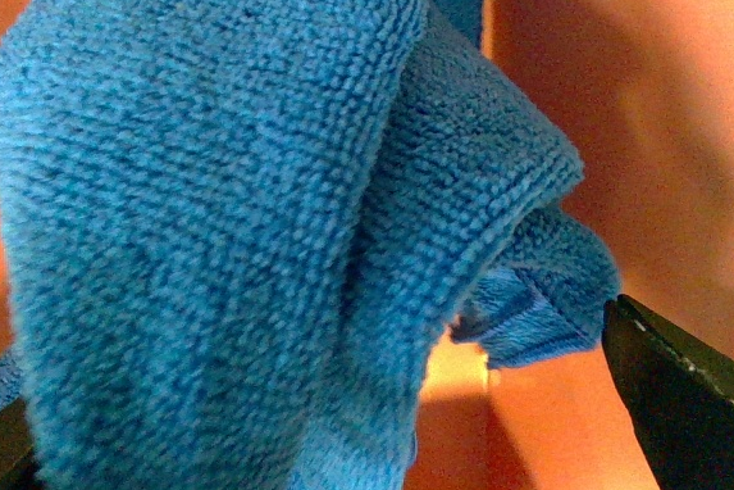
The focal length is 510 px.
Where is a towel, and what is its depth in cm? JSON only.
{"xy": [267, 171], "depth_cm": 5.9}
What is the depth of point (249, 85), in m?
0.061
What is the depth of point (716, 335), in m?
0.100
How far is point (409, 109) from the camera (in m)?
0.072
